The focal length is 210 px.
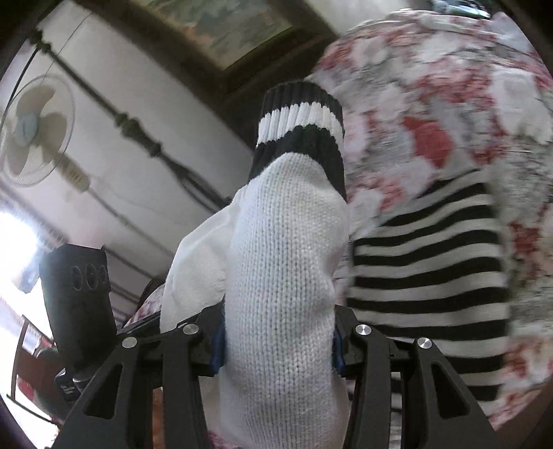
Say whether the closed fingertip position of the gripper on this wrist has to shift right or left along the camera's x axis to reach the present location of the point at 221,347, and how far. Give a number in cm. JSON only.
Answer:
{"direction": "left", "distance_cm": 2.4}

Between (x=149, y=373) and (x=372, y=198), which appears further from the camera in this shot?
(x=372, y=198)

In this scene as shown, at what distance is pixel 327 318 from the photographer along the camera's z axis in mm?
81

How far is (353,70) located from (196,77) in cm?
51.5

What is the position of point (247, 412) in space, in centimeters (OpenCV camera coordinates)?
(-1.3, 7.7, 6.7)

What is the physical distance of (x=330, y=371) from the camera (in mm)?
74

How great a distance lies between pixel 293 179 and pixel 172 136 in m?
0.953

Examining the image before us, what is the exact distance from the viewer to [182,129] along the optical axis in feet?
2.626

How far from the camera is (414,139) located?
234mm

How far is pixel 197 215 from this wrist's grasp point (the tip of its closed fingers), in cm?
102.7

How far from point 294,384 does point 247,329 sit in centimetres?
3.0

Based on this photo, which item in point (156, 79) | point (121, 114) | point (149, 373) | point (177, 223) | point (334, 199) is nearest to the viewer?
point (149, 373)

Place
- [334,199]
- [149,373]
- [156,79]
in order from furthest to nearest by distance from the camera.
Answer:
1. [156,79]
2. [334,199]
3. [149,373]

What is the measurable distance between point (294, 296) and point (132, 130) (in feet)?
2.517

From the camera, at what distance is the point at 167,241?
1070 mm

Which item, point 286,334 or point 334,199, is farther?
point 334,199

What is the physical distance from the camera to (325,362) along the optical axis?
0.073 m

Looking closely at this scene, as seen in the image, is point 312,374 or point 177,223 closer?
point 312,374

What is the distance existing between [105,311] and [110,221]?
112.2cm

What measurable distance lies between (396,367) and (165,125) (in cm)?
104.3

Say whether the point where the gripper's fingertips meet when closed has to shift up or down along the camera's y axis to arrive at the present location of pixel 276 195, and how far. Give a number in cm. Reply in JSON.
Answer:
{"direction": "up", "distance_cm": 5.3}

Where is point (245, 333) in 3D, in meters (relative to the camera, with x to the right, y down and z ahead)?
(-0.012, 0.039, 0.076)

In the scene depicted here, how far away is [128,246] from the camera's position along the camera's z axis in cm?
101.7

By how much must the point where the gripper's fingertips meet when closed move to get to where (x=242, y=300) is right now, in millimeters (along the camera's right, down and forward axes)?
(-15, -10, -48)

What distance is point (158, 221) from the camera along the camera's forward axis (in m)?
1.004

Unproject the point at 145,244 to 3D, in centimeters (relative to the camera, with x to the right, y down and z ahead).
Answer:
(-75.8, 5.6, 105.2)

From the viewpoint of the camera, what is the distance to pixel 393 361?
0.063 metres
